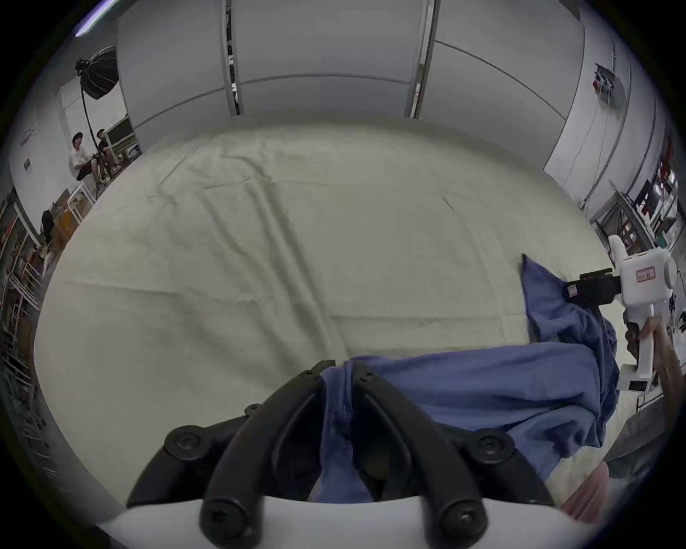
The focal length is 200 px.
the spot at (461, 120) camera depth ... 824 mm
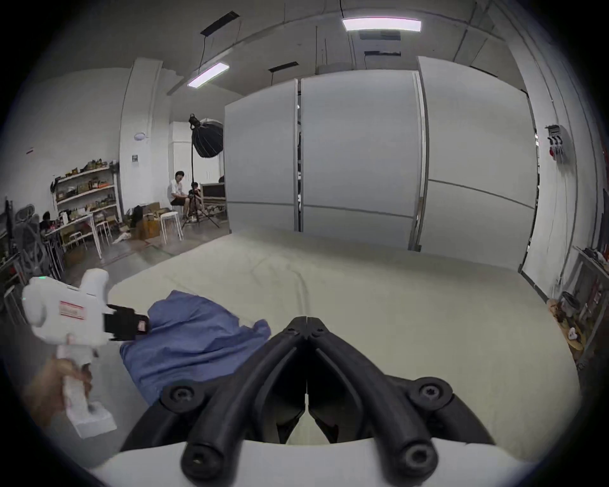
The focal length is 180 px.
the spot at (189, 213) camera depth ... 3710 mm
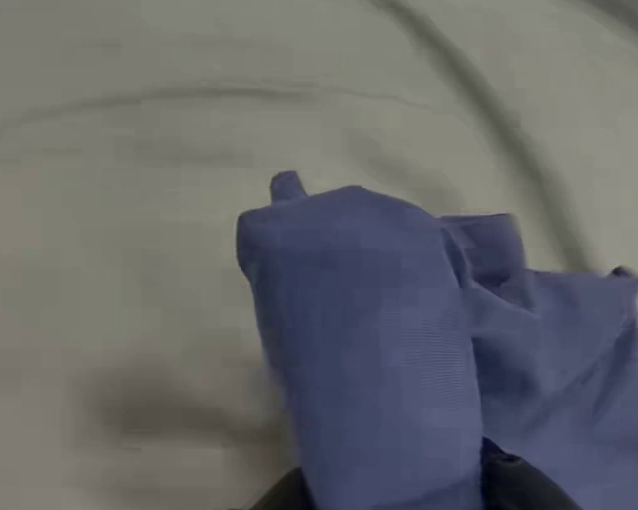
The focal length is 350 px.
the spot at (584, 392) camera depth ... 136 mm
